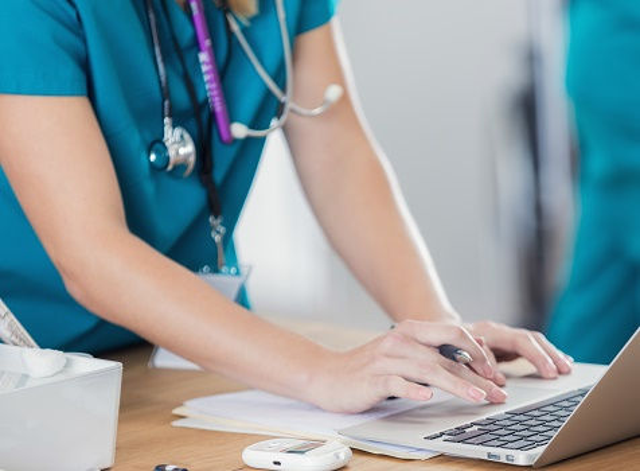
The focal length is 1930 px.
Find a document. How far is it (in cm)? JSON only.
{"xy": [291, 420], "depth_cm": 183.5}
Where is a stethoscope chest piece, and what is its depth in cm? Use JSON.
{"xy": [174, 151], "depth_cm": 209.0}
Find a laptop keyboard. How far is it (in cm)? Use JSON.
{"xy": [516, 424], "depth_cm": 175.2}
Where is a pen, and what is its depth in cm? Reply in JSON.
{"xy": [452, 353], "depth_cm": 183.0}
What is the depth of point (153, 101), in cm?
209.3
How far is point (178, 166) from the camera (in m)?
2.118
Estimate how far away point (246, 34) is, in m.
2.227
